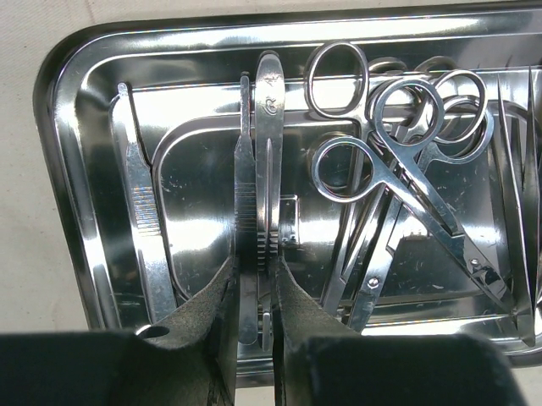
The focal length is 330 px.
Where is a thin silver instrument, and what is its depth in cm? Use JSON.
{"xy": [138, 190], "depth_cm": 14.3}
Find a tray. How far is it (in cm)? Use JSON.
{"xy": [183, 65], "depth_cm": 12.9}
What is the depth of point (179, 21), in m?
0.123
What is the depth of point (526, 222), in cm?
15.0
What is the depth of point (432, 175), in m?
0.145
